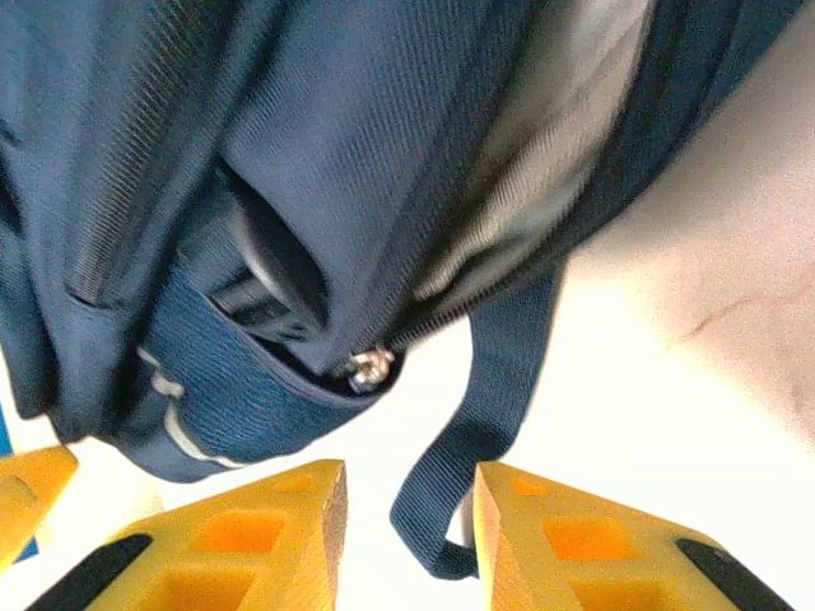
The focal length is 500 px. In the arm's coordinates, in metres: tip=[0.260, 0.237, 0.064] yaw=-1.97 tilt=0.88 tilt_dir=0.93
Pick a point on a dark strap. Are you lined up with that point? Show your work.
Dark strap: pixel (511, 327)
Where the gripper would land if lowered vertically: (570, 401)
Offset right in the picture ≈ -0.017 m
Offset up in the picture ≈ 0.017 m
Picture right, in the arm's axes = (cos(yaw), sin(yaw)) = (cos(-1.97), sin(-1.97)) = (-0.389, -0.921)
Picture up, in the arm's axes = (-sin(yaw), cos(yaw)) = (0.921, -0.389)
Move = offset right * picture right + offset up * picture up = -0.017 * (-0.389, -0.921) + 0.017 * (0.921, -0.389) = (0.022, 0.009) m
Goal = tip + move = (0.260, 0.237) + (0.022, 0.009) = (0.282, 0.246) m
Distance to move = sqrt(0.022^2 + 0.009^2) = 0.024 m
Lined up (within 0.02 m)? 0.024 >= 0.02, so no
